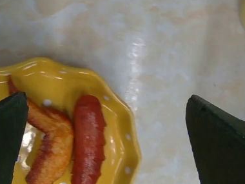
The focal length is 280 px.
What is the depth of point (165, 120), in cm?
30.5
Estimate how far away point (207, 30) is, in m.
0.304
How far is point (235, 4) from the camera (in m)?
0.309
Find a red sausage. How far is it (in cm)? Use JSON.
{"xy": [89, 143], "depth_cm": 24.5}
